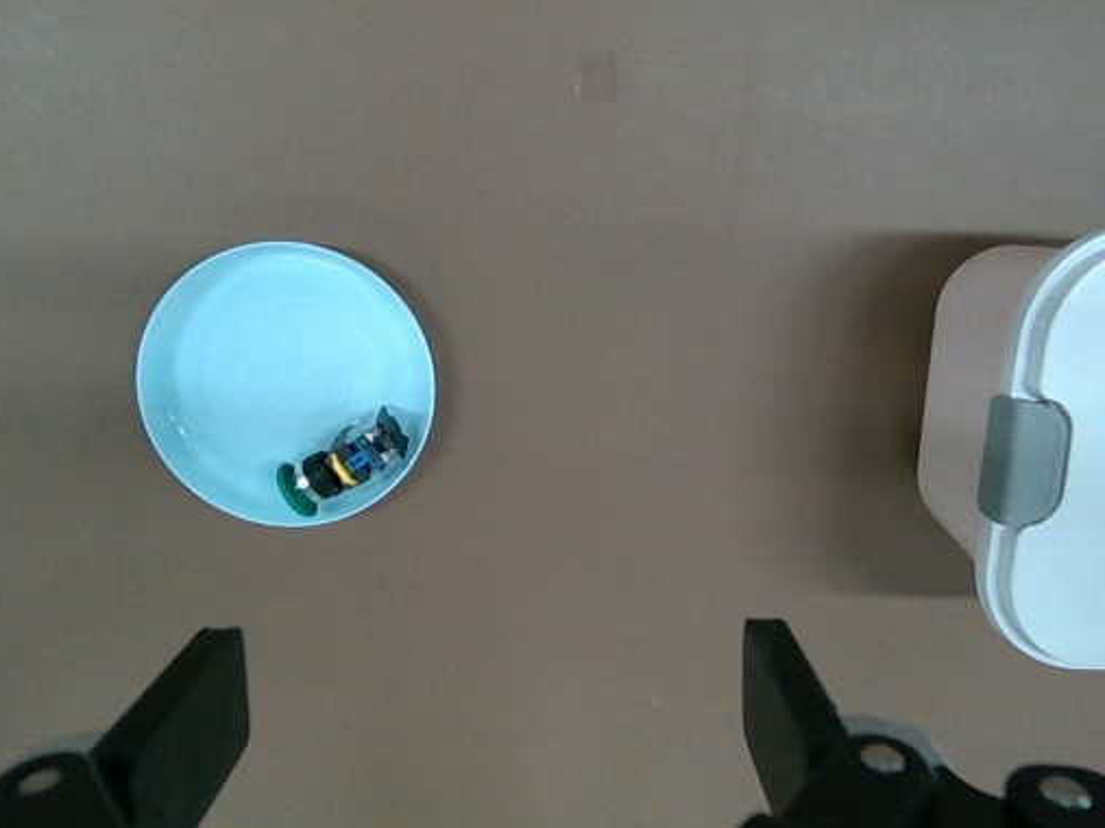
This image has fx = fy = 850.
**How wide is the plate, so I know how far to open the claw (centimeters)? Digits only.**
18.5

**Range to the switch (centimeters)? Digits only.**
51.5

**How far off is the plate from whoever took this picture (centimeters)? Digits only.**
53.7

